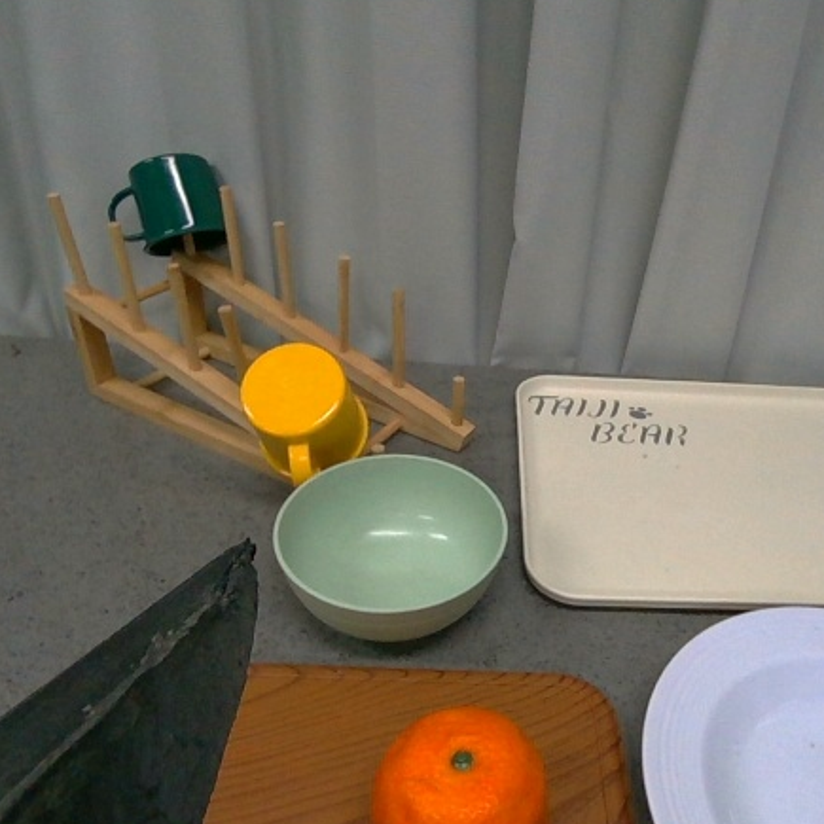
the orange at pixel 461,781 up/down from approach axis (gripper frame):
Down: 19.8 cm
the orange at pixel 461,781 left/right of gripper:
Left
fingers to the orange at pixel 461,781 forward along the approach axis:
11.0 cm
